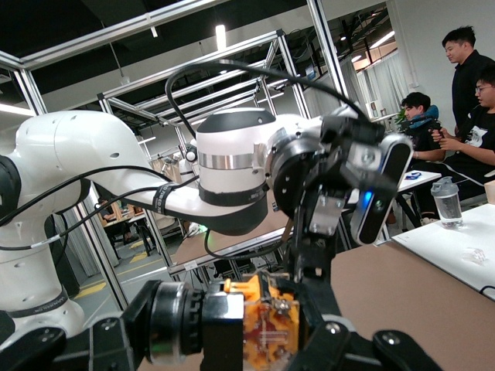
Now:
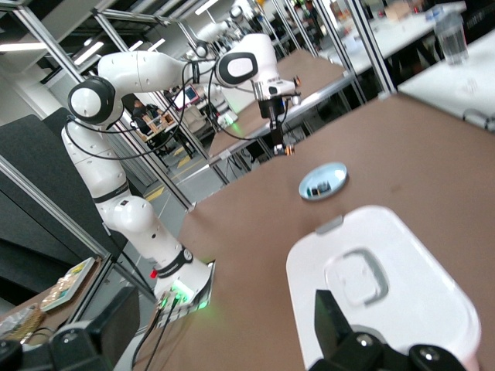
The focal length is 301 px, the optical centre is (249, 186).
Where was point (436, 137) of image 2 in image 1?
[457, 311]
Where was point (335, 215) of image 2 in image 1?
out of view
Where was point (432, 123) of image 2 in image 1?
[445, 290]
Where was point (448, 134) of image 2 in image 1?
[472, 310]
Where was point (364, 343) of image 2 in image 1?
on the gripper
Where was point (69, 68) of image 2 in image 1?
hidden
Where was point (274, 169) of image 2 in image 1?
hidden
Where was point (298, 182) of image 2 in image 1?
hidden
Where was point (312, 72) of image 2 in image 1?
hidden
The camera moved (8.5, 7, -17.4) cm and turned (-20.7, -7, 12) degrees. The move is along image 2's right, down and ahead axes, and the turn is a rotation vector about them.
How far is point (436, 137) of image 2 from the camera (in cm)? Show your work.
In image 1: (457, 311)
Lens distortion: small
With the camera's turn undone = (457, 311) rotated by (20.7, 7, -12) degrees = (514, 152)
Disparity in x = 514 - 436 = 78 px
Pixels from centre = 514 - 249 = 265 px
Depth = (focal length × move right - pixels from centre × move ahead) / disparity = (301 × 8.5 - 265 × (-17.4)) / 78 = (2558.5 - (-4611)) / 78 = 7169.5 / 78 = 91.9 cm
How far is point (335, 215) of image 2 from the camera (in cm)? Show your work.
In image 1: out of view, so can't triangulate
Depth by eye ≈ 90.7 cm
